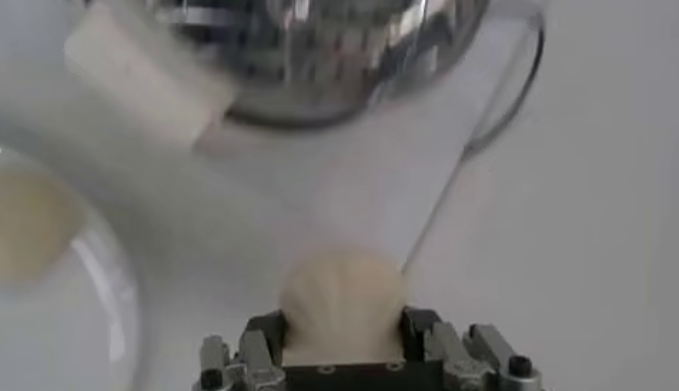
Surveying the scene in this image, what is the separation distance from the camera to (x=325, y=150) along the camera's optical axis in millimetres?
530

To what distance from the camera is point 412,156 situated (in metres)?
0.586

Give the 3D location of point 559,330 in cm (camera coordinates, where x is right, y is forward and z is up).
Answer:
(31.5, 68.2, -19.3)

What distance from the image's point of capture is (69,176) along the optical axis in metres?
0.400

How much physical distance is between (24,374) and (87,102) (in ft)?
0.775

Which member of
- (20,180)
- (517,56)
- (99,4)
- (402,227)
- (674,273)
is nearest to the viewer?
(99,4)

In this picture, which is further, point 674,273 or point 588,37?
point 674,273

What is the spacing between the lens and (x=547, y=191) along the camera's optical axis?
68.7cm

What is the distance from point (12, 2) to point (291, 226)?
318 mm

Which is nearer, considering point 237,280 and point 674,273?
point 237,280

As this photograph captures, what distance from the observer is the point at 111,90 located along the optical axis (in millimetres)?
246

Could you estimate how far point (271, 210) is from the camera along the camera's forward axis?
494mm

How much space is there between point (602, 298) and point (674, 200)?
24.1cm

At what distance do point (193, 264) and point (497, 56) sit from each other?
0.456 m

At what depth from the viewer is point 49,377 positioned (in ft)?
1.240

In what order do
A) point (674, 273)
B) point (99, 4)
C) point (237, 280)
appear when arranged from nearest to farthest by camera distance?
point (99, 4)
point (237, 280)
point (674, 273)

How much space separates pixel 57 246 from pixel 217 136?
0.576ft

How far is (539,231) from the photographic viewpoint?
67.6cm

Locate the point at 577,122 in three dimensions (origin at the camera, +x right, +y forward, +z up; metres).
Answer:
(0.353, 0.720, 0.109)

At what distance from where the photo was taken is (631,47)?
773 mm

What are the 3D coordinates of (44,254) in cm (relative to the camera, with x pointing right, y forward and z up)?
(-24.4, 37.8, -4.9)

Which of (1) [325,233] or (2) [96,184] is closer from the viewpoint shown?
(2) [96,184]

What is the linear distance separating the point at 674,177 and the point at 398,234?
1.851 ft
